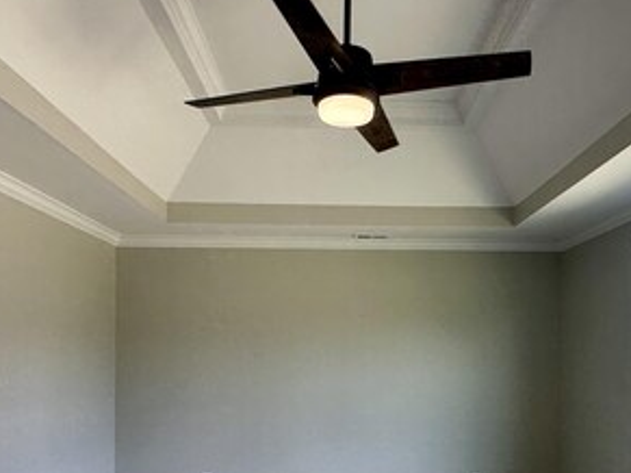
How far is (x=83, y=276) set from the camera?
14.5ft

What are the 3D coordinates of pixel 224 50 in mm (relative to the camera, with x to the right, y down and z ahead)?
(-481, -980, 3384)

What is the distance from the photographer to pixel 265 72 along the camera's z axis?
361cm

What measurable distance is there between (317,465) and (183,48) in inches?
131

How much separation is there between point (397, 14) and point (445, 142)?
4.34 feet

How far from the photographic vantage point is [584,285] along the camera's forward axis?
440 centimetres

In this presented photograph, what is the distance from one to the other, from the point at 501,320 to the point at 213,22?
3267 mm

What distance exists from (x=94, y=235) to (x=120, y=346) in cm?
98

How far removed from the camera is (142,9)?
288cm

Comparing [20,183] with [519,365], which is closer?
[20,183]

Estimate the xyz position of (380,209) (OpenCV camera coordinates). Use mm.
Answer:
(523, -177, 4462)

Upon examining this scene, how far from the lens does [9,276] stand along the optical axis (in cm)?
348

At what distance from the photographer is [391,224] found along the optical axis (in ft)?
14.8

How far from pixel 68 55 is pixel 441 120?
7.78 ft

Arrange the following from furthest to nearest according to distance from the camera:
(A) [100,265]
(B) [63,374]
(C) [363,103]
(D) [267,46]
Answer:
(A) [100,265] → (B) [63,374] → (D) [267,46] → (C) [363,103]

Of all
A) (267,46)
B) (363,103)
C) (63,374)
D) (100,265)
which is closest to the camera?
(363,103)

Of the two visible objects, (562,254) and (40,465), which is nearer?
(40,465)

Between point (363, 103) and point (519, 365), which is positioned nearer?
point (363, 103)

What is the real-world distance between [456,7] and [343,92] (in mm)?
1193

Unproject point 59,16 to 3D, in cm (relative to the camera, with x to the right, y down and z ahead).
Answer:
(-102, -85, 256)

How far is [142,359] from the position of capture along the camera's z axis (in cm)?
489

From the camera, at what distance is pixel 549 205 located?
3741 millimetres

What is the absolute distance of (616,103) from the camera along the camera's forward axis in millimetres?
2704
